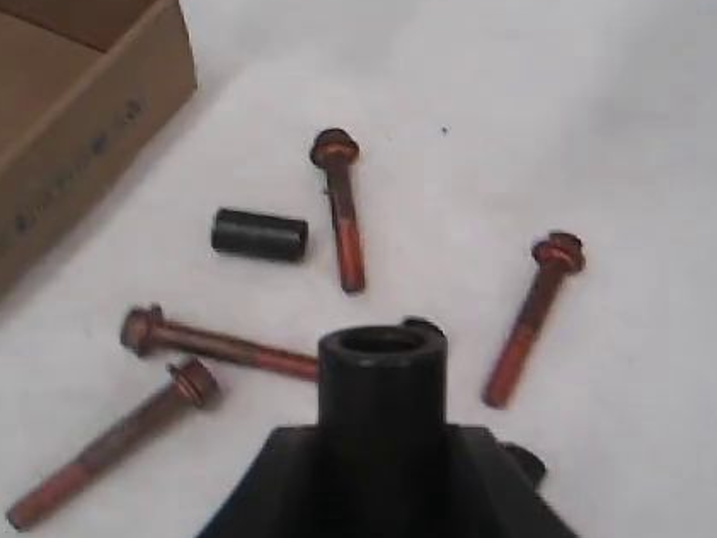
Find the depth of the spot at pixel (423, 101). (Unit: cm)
That's 36.8 centimeters.

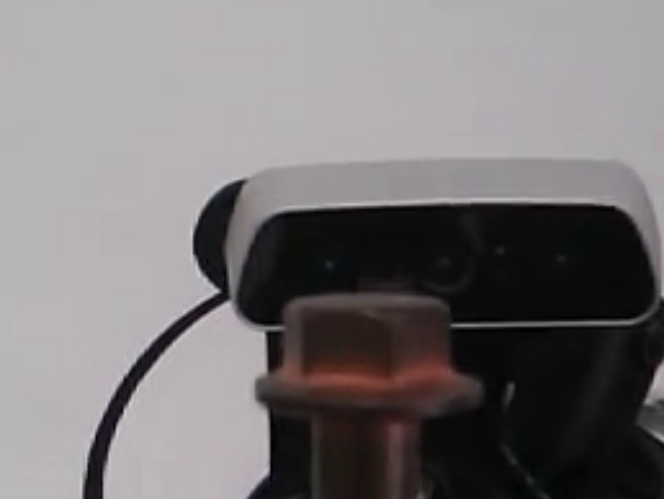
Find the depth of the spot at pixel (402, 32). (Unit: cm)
That's 68.4 centimeters.

